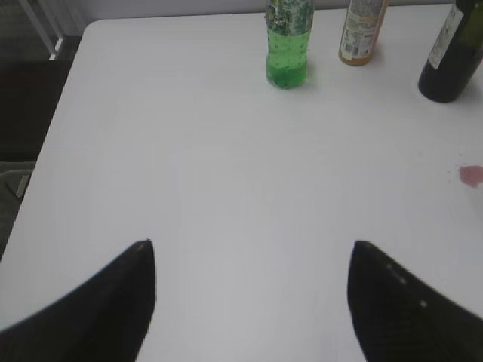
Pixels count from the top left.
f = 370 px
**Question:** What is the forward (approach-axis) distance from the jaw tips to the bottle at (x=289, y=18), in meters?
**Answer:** The bottle at (x=289, y=18): 0.408 meters.

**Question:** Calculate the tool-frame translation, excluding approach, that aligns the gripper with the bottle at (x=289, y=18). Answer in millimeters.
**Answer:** The gripper should go 53 millimeters right and 88 millimeters up.

